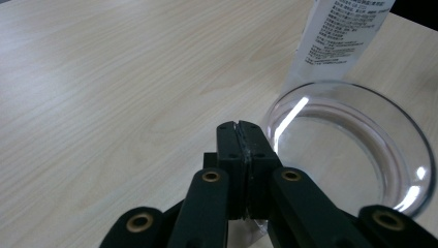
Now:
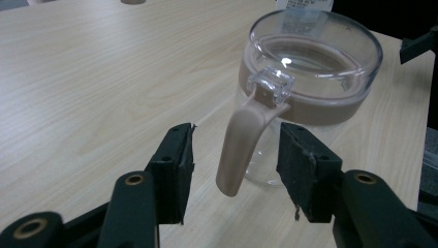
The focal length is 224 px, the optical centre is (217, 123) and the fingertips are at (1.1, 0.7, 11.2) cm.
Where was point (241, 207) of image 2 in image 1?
out of view
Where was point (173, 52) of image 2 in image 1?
[183, 63]
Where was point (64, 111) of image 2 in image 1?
[67, 147]
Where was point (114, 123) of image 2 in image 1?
[116, 166]
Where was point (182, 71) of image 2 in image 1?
[192, 93]
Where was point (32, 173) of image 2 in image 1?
[33, 232]
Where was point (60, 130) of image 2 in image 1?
[62, 174]
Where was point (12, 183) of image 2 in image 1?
[15, 245]
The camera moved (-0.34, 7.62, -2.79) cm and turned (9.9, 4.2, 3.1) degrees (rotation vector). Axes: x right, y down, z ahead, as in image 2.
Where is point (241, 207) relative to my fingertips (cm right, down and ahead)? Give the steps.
In image 1: out of view, so can't triangulate
Depth by eye ~ 16.5 cm
Right of the camera = (x - centre x) * depth / focal length = (241 - 217) * 16.5 / 224 = 1.8 cm
Down from the camera = (y - centre y) * depth / focal length = (207 - 123) * 16.5 / 224 = 6.2 cm
Offset = (right, down, depth) - fingertips = (1.8, 6.2, 16.5) - (1.1, 0.7, 11.2) = (0.7, 5.5, 5.3) cm
Between the fingers? no
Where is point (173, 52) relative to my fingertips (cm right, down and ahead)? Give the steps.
In image 1: (183, 63)
Lens distortion: small
Corrected for the turn = (183, 63) rotated by (-9.9, -4.2, -3.1) degrees = (165, 105)
Shift in y = 105 - 52 = 53 px
Pixels from centre = 105 - 123 = -18 px
Depth = (focal length * move down - pixels from centre * move ahead) / shift = (224 * 7.62 - (-18) * (-2.79)) / 53 = (1706.88 - 50.22) / 53 = 1656.66 / 53 = 31.3 cm
Right of the camera ~ -6.3 cm
Down from the camera ~ -10.0 cm
Offset = (right, down, depth) - fingertips = (-6.3, -10.0, 31.3) - (1.1, 0.7, 11.2) = (-7.4, -10.7, 20.1) cm
Between the fingers? no
